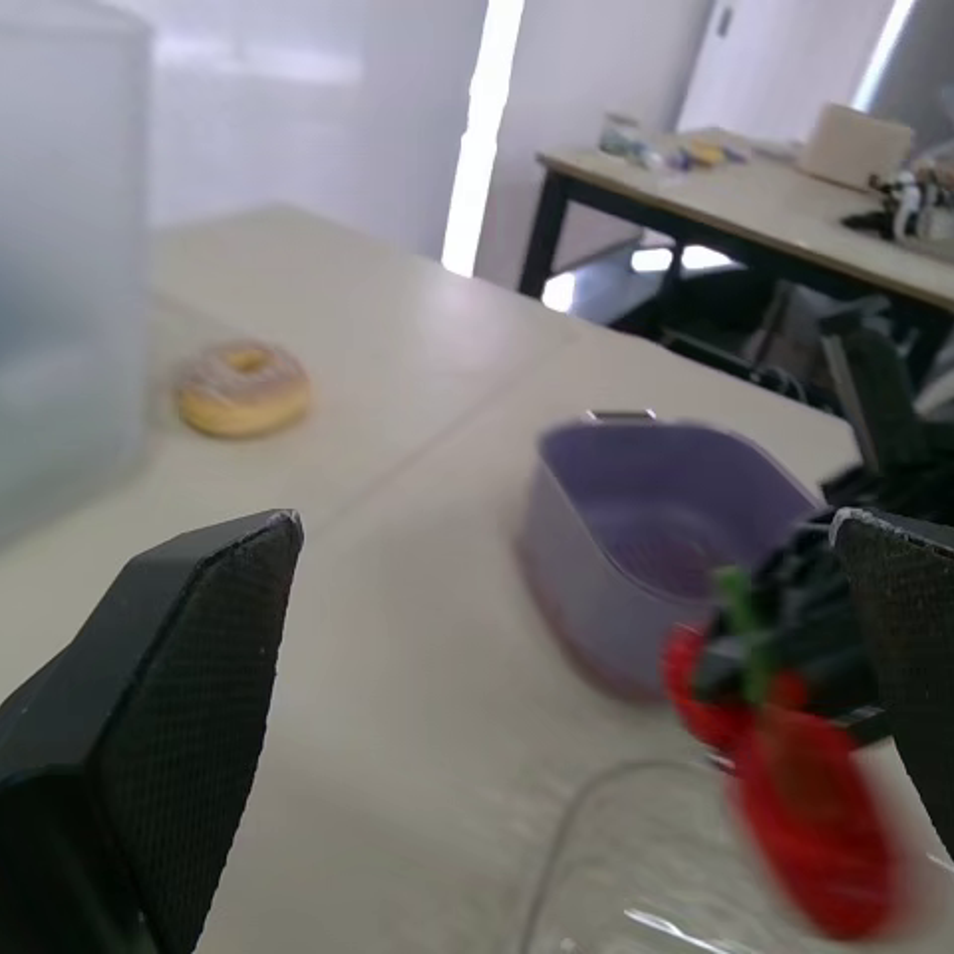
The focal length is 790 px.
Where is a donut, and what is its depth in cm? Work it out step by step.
Pixel: (247, 388)
Edge pixels: (175, 389), (309, 389)
Apparent size = 309 − 175 = 134 px
Physical size ≈ 8.1 cm
Distance = focal length × physical size ÷ apparent size = 790 × 8.1 ÷ 134 = 47.8 cm
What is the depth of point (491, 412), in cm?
57.4
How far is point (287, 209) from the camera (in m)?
0.830
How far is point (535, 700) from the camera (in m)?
0.358
